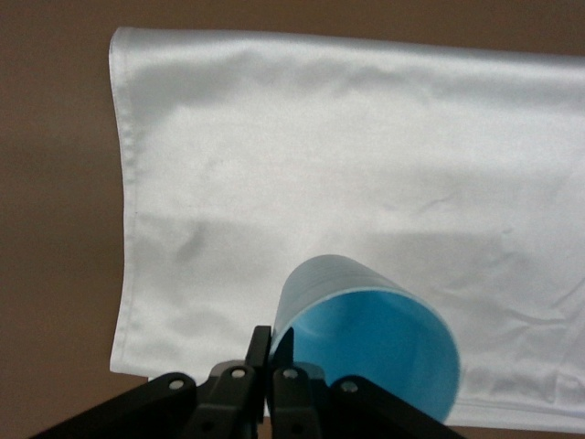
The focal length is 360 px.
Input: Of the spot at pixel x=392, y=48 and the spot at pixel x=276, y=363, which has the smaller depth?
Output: The spot at pixel x=276, y=363.
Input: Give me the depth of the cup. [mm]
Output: 198 mm.
